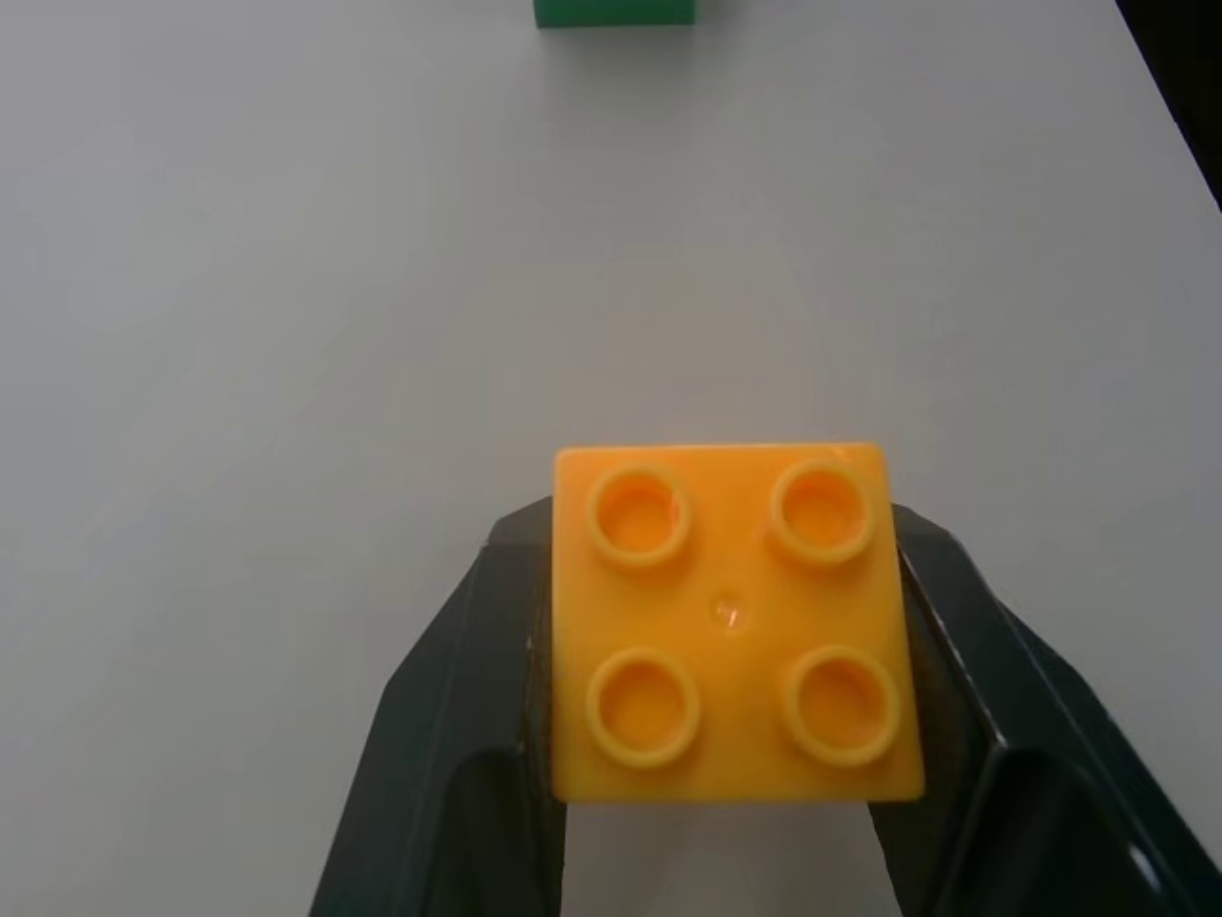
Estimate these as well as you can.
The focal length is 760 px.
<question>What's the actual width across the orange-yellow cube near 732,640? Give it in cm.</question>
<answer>3.3 cm</answer>
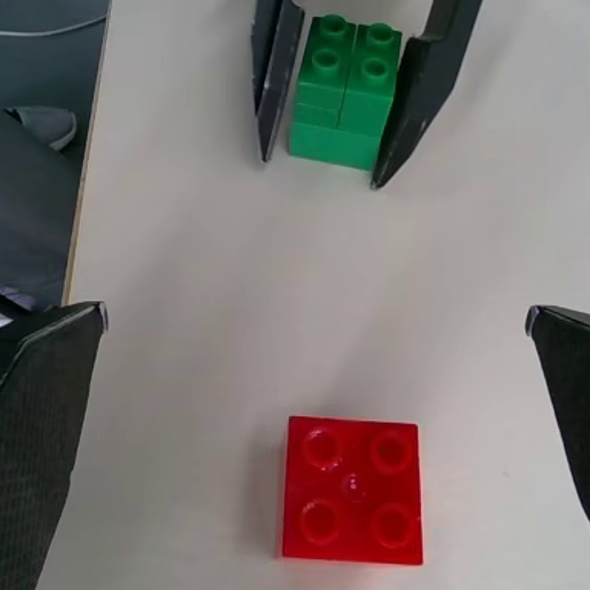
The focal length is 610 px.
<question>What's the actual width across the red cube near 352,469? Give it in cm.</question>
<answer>3.2 cm</answer>
